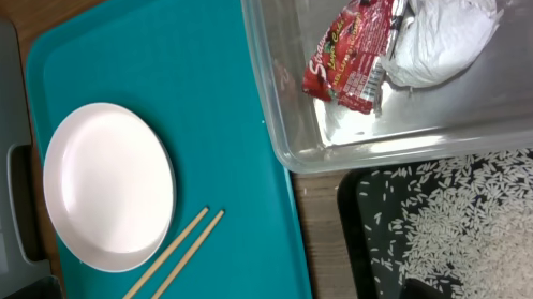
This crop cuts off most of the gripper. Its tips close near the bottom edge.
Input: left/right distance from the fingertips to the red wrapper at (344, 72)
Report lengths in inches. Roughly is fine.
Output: right: 4 in
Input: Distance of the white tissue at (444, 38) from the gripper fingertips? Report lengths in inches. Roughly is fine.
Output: 9 in
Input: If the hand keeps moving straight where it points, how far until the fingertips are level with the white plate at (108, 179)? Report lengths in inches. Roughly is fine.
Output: 11 in
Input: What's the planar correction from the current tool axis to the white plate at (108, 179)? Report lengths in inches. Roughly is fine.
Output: left: 6 in and down: 4 in
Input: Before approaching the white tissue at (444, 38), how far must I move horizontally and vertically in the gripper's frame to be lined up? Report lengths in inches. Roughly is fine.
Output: right: 5 in and up: 2 in
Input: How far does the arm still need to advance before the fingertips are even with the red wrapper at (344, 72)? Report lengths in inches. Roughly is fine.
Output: 8 in
